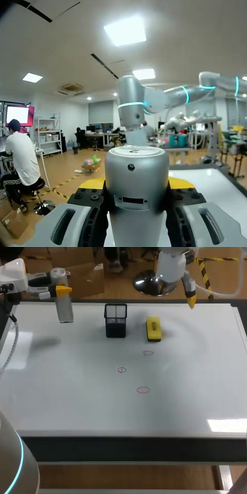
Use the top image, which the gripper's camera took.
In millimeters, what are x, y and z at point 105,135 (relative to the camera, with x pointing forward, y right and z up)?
(5409, -856, -585)

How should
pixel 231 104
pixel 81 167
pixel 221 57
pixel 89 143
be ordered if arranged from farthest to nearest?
pixel 89 143
pixel 231 104
pixel 81 167
pixel 221 57

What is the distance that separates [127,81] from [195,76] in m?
3.604

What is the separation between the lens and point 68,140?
4967 millimetres

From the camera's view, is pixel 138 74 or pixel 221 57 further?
pixel 138 74

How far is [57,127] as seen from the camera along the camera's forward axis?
14.773ft

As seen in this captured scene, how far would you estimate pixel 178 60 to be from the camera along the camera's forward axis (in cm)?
225.2

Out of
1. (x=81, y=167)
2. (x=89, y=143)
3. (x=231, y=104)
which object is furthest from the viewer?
(x=89, y=143)

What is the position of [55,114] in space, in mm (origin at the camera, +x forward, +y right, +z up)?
(4431, -3005, 430)

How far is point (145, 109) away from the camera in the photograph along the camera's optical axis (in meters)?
0.455

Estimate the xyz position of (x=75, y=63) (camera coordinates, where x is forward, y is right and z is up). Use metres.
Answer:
(2.418, -1.263, 1.483)

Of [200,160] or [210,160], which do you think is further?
[200,160]

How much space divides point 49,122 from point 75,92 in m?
1.708

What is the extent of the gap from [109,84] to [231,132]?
206.10 inches

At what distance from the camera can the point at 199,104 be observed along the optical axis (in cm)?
409.4

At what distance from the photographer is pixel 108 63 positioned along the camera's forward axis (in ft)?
8.627

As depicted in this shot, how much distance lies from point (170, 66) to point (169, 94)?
2780 millimetres

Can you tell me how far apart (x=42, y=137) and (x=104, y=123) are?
307.8cm

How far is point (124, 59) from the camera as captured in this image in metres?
2.438

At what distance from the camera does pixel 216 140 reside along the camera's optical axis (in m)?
1.703

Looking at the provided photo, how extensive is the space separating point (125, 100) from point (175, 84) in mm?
4027

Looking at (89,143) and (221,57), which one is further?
(89,143)

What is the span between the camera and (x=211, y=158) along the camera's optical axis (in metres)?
1.745
